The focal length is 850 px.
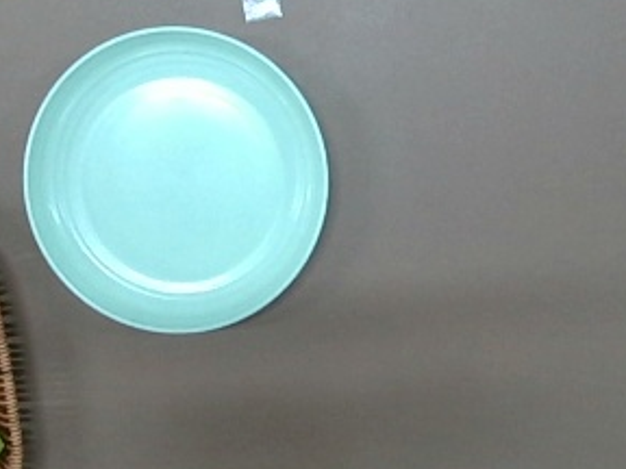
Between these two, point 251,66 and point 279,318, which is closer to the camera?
point 251,66

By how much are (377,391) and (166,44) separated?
0.270 meters

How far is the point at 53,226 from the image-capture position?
21.56 inches

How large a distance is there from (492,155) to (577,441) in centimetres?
20.1

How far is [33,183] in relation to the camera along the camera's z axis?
21.35 inches

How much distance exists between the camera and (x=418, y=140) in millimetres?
556

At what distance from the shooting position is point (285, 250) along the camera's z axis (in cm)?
54.9

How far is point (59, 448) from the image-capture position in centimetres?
58.7

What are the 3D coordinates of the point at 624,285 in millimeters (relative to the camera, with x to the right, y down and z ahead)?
(205, 33, 565)

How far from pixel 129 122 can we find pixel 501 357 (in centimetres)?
29.2

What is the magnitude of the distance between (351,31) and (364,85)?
3.7cm

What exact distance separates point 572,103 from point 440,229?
0.119 meters

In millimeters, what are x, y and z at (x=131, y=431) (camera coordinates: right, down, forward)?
(-125, 135, 584)

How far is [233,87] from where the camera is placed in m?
0.547

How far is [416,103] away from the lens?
0.553 meters

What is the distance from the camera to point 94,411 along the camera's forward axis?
0.583 m

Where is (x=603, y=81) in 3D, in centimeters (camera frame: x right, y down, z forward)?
(18.8, -10.0, 54.9)

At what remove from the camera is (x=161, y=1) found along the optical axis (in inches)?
21.55

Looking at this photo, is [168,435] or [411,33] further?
[168,435]

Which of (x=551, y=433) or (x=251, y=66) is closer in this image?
(x=251, y=66)

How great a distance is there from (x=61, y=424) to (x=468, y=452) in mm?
279
